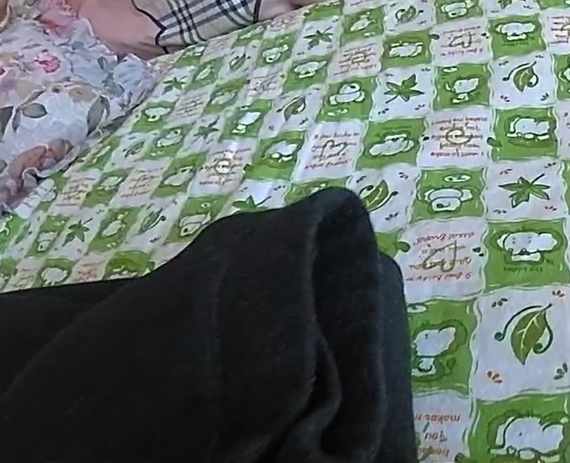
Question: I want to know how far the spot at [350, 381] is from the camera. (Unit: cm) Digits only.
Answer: 12.2

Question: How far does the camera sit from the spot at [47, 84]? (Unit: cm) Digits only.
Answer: 50.2

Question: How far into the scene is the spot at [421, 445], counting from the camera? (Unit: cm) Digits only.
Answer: 16.0

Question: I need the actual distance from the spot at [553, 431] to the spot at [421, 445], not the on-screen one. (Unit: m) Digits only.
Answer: 0.046

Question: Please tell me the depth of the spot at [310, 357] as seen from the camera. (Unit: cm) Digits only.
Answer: 12.1

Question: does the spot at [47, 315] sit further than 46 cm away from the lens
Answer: nope

